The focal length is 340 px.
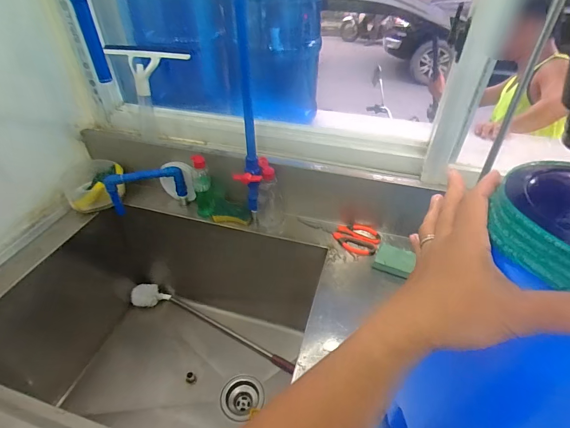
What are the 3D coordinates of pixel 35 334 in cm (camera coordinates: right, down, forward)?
(-60.6, 29.4, 81.6)

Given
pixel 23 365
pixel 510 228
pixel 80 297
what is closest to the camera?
pixel 510 228

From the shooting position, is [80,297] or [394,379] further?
[80,297]

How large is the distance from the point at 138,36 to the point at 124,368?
932 mm

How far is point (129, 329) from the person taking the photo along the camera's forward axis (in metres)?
1.014

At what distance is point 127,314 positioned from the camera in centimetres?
101.3

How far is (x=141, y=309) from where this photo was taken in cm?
105.0

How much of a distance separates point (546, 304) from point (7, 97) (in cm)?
90.9

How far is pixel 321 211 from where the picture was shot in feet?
2.746

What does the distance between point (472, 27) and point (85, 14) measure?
0.606 metres

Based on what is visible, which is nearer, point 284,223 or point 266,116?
point 284,223

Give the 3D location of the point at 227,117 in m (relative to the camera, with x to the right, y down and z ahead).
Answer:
(-0.160, -0.271, 0.941)

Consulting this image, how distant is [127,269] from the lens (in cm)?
104.8

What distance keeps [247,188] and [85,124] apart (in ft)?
1.575

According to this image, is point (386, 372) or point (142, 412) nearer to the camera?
point (386, 372)

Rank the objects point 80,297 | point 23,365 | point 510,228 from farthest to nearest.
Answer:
1. point 80,297
2. point 23,365
3. point 510,228

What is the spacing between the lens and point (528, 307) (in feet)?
0.652

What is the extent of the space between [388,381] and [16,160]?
870 millimetres

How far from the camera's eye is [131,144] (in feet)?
2.845

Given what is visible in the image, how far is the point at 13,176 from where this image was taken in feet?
2.488

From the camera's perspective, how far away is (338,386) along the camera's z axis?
234mm

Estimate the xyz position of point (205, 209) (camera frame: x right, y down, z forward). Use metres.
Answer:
(-0.200, -0.011, 0.844)

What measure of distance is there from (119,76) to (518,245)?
102.6 centimetres
